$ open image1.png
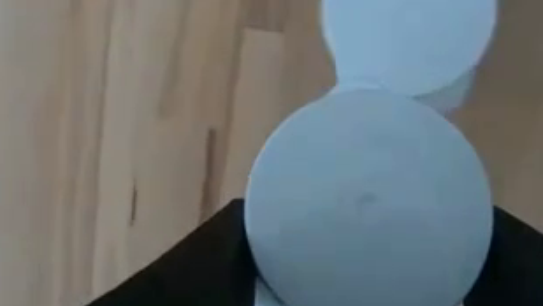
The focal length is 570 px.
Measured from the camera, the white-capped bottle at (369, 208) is 3.5 in away.
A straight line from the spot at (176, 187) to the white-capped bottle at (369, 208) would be 8.5 in long.
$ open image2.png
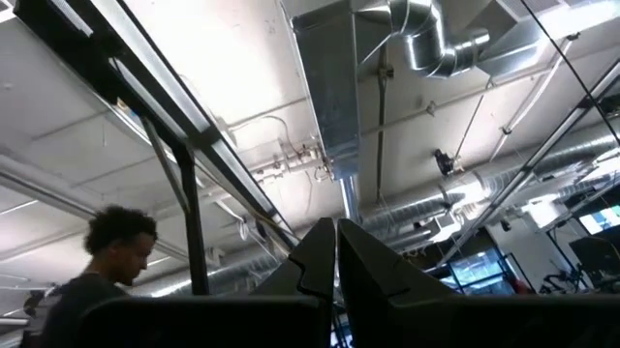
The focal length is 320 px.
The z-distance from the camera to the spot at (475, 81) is 99.5 in.
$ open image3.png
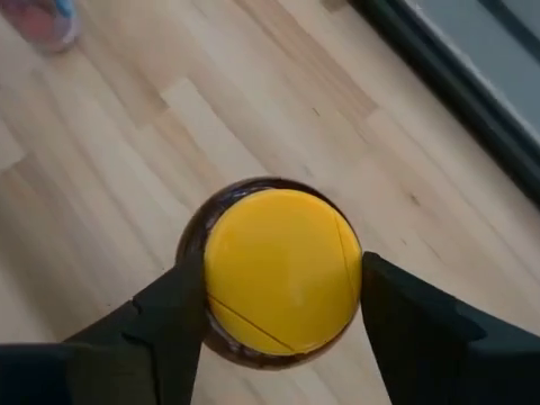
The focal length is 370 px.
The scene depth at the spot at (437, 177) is 10.1 in.
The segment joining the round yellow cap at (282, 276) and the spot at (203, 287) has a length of 0.9 in.
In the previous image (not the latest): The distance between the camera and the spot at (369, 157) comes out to 119.6 in.
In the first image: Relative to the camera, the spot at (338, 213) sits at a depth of 3.5 in.
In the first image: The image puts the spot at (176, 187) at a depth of 11.6 in.
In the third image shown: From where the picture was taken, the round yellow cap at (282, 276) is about 4.0 in away.
